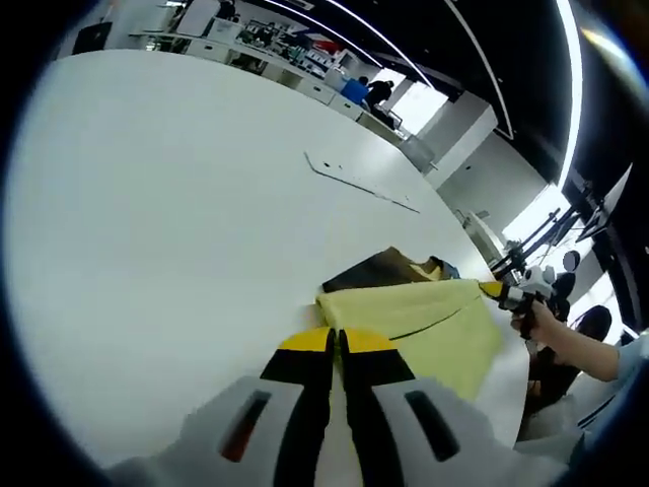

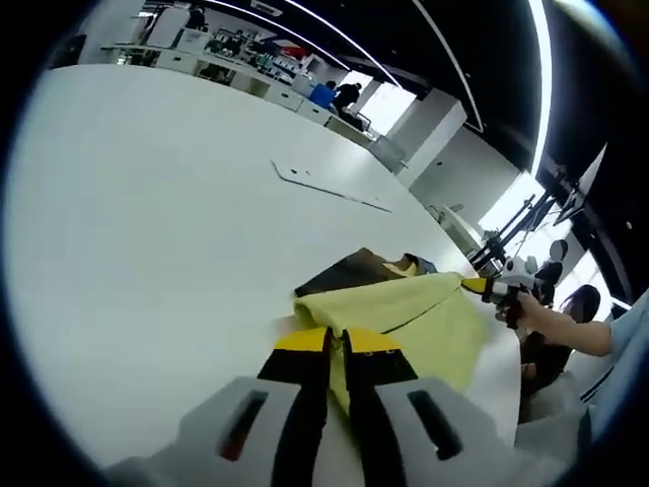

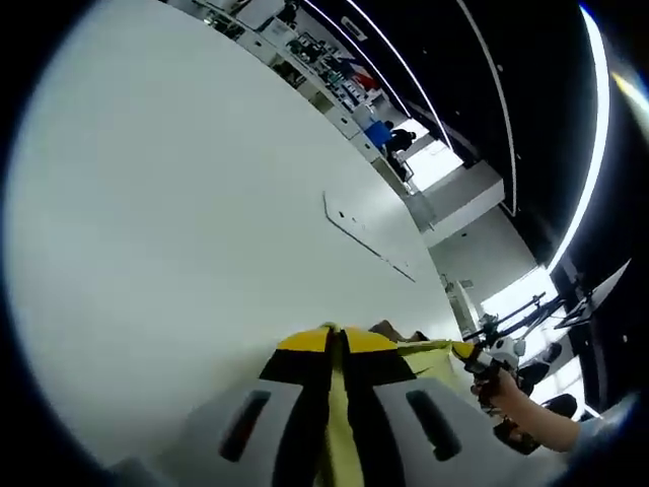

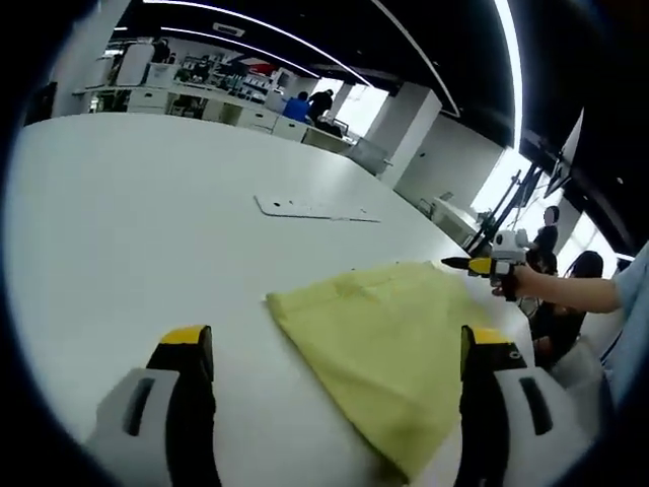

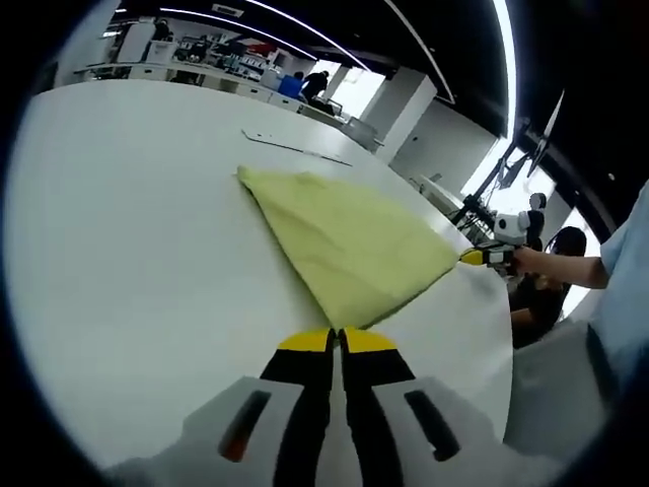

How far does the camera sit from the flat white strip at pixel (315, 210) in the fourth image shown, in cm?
Approximately 37.4 cm.
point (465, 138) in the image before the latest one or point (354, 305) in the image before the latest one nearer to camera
Point (354, 305) in the image before the latest one.
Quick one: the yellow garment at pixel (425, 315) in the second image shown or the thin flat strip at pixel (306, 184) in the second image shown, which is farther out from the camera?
The thin flat strip.
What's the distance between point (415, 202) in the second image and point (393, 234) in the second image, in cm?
Approximately 48.9 cm.
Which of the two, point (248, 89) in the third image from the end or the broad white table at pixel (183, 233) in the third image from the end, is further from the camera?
Point (248, 89) in the third image from the end.
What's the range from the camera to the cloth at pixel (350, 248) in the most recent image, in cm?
Approximately 20.5 cm.
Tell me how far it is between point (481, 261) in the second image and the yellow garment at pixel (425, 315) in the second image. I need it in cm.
Approximately 90.4 cm.
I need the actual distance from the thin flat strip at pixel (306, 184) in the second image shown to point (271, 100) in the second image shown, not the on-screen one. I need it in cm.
Approximately 190.5 cm.
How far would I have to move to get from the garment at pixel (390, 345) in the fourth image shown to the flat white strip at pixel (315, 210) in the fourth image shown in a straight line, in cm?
Approximately 25.7 cm.
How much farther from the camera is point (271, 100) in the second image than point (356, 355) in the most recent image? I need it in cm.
157.1 cm.
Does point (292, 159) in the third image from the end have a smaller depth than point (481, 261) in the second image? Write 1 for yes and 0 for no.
1
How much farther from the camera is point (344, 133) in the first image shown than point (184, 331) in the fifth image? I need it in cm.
47.2 cm.
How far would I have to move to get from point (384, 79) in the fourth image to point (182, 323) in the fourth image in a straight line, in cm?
Approximately 554.9 cm.
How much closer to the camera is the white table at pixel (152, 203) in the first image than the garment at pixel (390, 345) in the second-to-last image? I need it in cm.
8.3 cm.
